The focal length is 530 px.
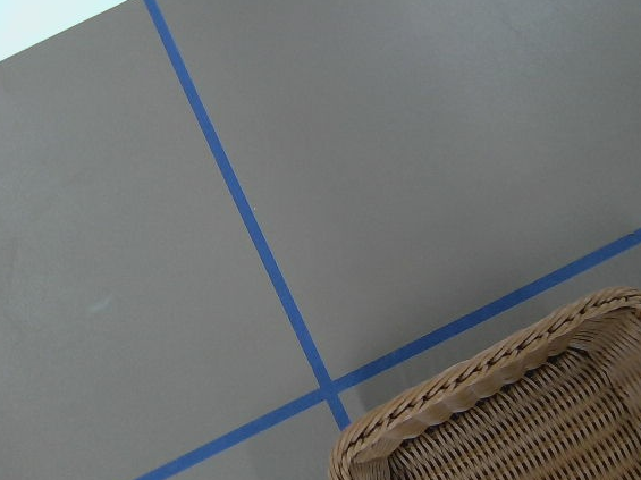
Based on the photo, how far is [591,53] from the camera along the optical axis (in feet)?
1.490

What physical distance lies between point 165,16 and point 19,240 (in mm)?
244

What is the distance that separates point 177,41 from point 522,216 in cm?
34.4

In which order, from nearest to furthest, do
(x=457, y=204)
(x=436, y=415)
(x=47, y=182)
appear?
(x=436, y=415) < (x=457, y=204) < (x=47, y=182)

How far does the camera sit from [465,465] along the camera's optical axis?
1.223 ft

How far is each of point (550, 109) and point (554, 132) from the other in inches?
0.81

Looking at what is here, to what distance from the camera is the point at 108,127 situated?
1.552 ft

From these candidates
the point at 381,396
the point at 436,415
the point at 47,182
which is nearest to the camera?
the point at 436,415

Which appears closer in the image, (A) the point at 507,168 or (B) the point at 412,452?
(B) the point at 412,452

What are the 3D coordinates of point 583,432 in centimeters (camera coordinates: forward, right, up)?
(36.8, 18.2, -13.4)

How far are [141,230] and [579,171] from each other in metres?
0.370

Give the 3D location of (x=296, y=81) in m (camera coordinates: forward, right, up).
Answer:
(0.469, -0.021, 0.142)

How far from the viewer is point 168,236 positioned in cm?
44.8

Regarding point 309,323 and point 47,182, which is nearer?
point 309,323

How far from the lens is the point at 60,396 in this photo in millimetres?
426

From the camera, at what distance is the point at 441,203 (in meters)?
0.437

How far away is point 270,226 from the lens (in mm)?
443

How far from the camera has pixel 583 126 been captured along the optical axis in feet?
1.449

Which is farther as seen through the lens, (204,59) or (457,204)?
(204,59)

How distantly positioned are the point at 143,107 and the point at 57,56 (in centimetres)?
10.5

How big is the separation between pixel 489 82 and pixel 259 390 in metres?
0.323

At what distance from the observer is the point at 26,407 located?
0.426m

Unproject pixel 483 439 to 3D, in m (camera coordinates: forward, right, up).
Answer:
(0.375, 0.115, -0.141)
